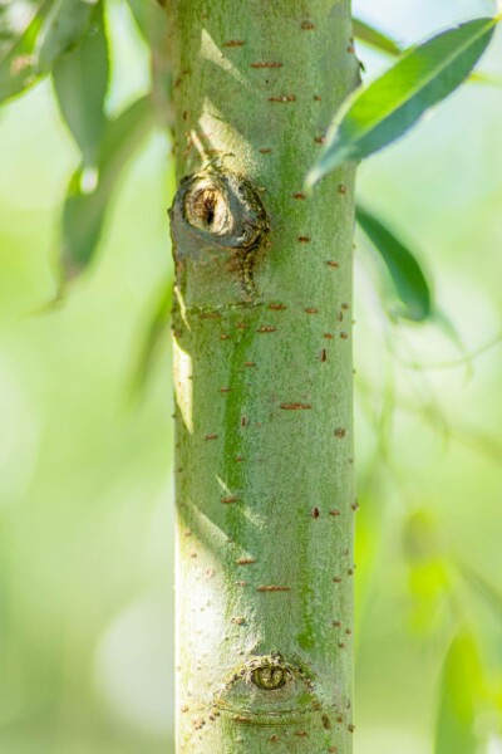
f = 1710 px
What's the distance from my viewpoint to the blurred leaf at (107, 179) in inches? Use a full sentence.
Looking through the camera, the blurred leaf at (107, 179) is about 25.5 inches away.
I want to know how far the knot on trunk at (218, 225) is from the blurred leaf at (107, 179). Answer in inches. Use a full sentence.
The actual distance between the knot on trunk at (218, 225) and the blurred leaf at (107, 179) is close to 7.4 inches.
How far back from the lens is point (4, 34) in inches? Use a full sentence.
Point (4, 34) lies at roughly 23.3 inches from the camera.
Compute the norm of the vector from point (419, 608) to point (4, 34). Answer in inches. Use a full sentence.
Measured point to point, point (419, 608) and point (4, 34) are 10.6 inches apart.
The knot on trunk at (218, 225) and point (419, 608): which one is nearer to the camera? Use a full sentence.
Comparing the knot on trunk at (218, 225) with point (419, 608), the nearer to the camera is the knot on trunk at (218, 225).
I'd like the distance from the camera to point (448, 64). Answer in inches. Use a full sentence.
The distance between the camera and point (448, 64) comes out to 17.6 inches.
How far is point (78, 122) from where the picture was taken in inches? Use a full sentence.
Point (78, 122) is at a depth of 22.9 inches.
